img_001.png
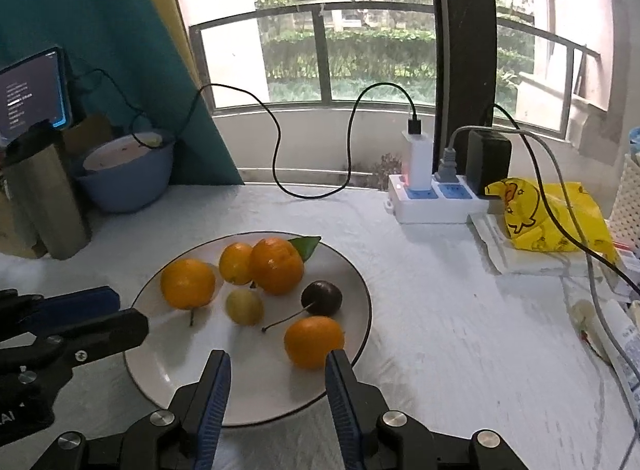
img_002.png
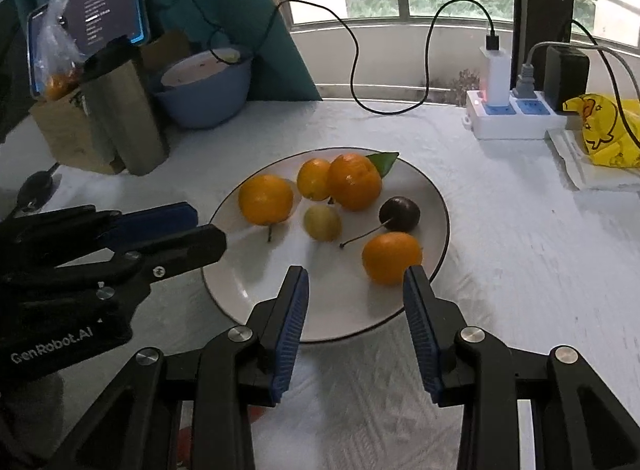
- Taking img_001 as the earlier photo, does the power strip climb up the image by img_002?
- Yes.
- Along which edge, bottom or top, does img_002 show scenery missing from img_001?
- Bottom.
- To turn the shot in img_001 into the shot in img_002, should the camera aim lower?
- Yes.
